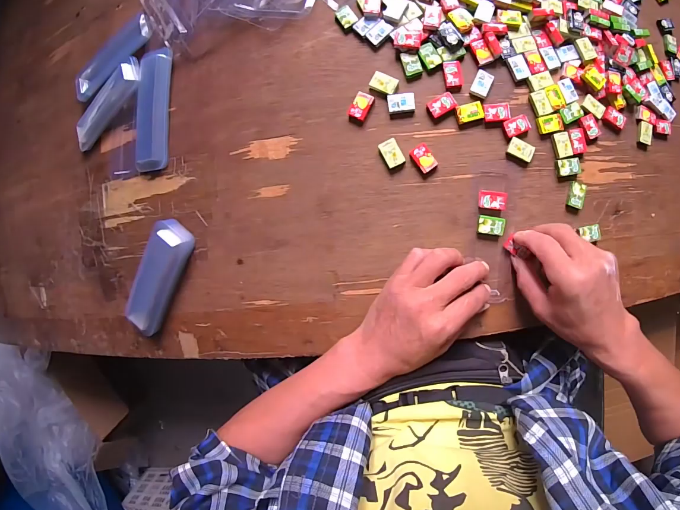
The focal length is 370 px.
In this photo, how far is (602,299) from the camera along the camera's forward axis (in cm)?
24.5

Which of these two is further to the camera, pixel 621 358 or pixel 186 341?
pixel 186 341

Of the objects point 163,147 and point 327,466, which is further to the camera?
point 163,147

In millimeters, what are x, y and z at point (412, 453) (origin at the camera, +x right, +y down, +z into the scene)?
(46, 151, 244)

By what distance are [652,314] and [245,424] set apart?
0.616 m

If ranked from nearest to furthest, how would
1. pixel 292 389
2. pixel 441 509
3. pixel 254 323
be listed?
pixel 441 509 → pixel 292 389 → pixel 254 323

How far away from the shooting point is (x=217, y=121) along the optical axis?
0.363m

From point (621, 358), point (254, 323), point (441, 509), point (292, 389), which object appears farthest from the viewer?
point (254, 323)

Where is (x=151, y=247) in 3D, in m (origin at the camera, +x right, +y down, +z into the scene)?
(-0.208, -0.005, 0.360)

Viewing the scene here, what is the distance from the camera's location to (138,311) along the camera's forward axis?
378 millimetres

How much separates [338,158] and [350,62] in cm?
9.9

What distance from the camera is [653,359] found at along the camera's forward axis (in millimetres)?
238

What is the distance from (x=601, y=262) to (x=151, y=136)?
1.507 ft

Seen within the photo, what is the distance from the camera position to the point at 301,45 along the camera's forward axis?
0.334 m

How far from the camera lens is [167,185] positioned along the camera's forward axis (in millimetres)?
381

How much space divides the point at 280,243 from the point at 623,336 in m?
0.341

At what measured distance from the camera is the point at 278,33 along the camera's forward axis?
1.097ft

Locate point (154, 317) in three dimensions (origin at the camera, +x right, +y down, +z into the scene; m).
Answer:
(-0.220, 0.072, 0.384)

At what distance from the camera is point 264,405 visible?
33.4 cm

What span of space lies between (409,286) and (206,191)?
0.770ft

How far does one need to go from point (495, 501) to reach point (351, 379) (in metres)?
0.166

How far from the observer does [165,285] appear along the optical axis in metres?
0.371

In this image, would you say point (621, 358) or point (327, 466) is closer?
point (327, 466)
